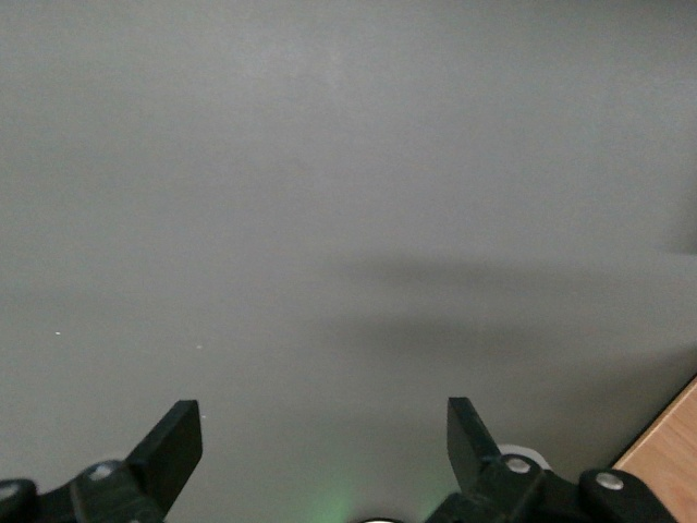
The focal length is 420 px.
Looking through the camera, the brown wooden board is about 21.1 inches away.
